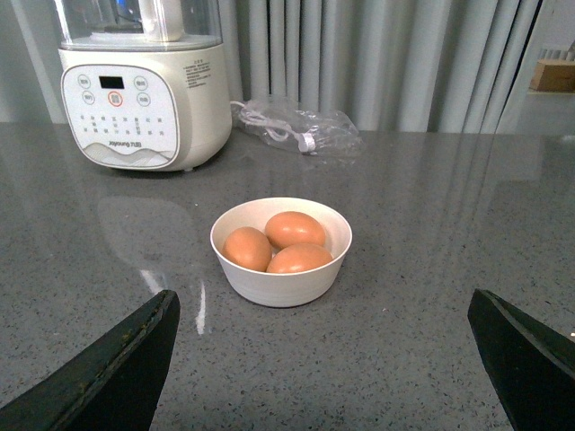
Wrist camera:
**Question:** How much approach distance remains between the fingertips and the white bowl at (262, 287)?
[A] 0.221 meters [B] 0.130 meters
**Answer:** B

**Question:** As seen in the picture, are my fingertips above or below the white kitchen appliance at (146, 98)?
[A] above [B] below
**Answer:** B

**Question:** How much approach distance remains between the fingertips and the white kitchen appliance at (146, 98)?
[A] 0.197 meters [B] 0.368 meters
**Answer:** B

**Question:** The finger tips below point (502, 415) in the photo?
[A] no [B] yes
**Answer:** A

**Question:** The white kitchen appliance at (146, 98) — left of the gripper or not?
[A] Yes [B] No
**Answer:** A

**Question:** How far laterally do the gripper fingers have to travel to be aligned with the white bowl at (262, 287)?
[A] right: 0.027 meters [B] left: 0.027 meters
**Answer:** B

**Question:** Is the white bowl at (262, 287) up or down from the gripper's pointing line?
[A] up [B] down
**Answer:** B

